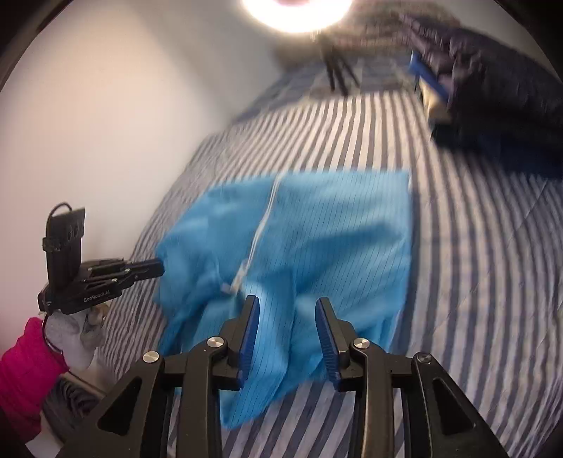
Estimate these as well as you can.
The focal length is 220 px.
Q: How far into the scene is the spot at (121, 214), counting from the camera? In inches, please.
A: 18.0 in
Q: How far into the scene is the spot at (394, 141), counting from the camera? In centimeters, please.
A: 28.8 cm
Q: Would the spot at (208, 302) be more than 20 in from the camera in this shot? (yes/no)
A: no
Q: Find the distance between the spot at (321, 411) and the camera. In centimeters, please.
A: 14.2 cm
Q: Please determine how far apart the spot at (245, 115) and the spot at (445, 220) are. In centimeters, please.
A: 73.4 cm
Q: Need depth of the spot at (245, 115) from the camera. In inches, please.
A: 27.2 in
